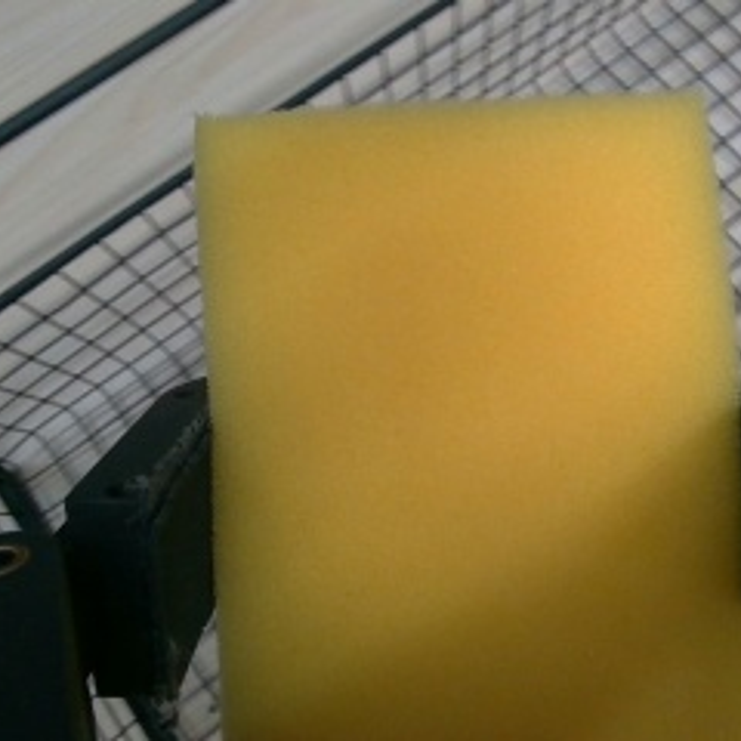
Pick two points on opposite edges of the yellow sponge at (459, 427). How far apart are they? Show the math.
Physical size: about 6.4 cm
Edges: (213, 439), (734, 414)
Apparent size = sqrt((734 - 213)^2 + (439 - 414)^2) = 522 px
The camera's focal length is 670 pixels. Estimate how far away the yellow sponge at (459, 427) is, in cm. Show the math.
Depth = focal length * physical size / apparent size = 670 * 6.4 / 522 = 8.2 cm
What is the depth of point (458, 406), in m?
0.081
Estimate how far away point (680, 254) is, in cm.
8.3
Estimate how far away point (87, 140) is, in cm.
25.8
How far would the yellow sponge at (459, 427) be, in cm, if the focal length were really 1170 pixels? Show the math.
Depth = focal length * physical size / apparent size = 1170 * 6.4 / 522 = 14.3 cm
